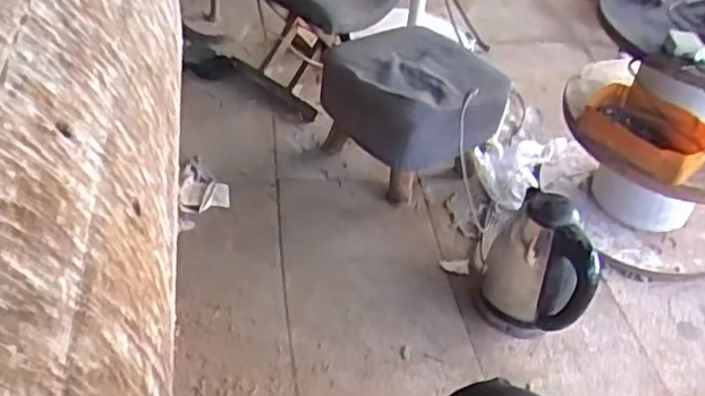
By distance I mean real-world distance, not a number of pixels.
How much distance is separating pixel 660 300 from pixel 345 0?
2.693ft

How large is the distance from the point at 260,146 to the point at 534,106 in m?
0.694

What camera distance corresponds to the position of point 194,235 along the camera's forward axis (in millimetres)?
1276

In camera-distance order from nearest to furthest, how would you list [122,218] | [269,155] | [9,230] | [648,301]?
[9,230], [122,218], [648,301], [269,155]

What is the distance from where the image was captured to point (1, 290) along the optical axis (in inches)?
14.74

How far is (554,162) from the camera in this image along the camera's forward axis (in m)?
1.499

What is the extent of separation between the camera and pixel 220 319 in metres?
1.137

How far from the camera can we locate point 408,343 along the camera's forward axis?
1158 mm

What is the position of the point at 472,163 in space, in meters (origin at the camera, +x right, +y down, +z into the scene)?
(0.245, -0.071, 1.451)

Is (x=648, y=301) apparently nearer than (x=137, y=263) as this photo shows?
No

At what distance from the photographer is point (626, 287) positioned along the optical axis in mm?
1290

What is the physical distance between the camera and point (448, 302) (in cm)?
122.3

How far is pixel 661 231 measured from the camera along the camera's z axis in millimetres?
1386

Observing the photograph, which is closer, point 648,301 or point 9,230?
point 9,230

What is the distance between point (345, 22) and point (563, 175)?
557 millimetres

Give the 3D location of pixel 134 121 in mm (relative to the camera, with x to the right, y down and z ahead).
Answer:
(-190, -67, 617)

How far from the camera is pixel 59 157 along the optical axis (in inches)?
18.83

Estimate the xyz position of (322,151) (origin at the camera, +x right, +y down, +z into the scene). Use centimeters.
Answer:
(-6.4, -10.0, 151.0)

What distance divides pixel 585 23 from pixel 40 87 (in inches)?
68.23

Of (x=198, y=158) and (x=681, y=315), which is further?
(x=198, y=158)

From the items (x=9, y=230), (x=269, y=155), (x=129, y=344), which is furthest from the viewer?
(x=269, y=155)

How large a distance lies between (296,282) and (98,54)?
68.6 cm

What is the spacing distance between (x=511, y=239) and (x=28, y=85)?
0.871 m
